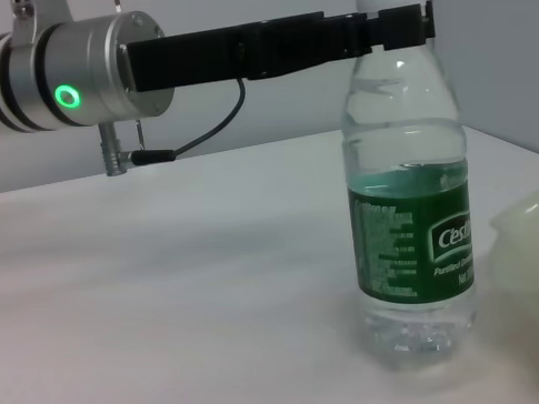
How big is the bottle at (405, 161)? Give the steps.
Real size ≈ 16.1 cm
Endpoints: (398, 49), (419, 365)
Size in pixels = √((419 − 398)² + (365 − 49)²) = 317 px
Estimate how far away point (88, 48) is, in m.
0.34
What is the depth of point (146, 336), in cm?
38.7
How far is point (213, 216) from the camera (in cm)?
54.7
